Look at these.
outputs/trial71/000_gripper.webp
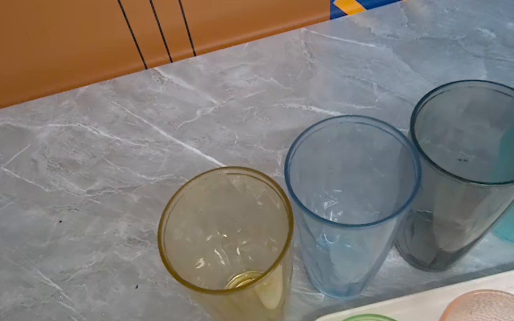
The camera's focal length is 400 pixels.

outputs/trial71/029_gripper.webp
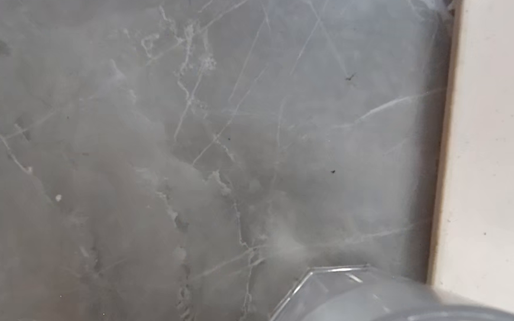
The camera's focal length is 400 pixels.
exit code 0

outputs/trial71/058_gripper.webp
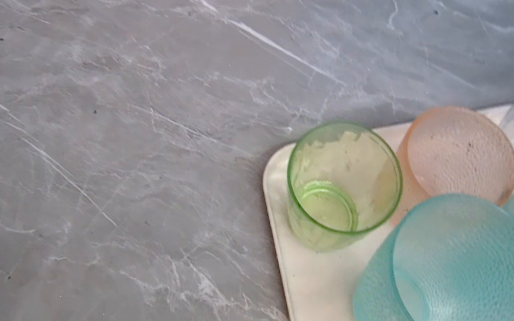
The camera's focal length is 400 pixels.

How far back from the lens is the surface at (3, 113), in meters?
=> 0.367
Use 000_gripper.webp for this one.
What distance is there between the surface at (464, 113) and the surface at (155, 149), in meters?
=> 0.329
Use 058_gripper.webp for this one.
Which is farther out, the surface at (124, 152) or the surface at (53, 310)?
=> surface at (124, 152)
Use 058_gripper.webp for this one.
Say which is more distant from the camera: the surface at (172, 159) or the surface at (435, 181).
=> surface at (172, 159)
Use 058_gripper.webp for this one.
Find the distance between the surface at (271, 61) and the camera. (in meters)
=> 0.397
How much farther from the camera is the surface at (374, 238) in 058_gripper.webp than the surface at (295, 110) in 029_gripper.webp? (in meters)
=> 0.149
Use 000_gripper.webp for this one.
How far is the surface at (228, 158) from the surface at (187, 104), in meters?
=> 0.105
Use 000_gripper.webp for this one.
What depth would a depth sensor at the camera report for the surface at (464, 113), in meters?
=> 0.289
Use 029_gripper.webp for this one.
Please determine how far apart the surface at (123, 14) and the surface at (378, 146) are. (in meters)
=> 0.117
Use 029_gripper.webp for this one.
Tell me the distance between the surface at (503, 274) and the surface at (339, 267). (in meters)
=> 0.066
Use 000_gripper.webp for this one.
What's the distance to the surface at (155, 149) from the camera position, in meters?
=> 0.478
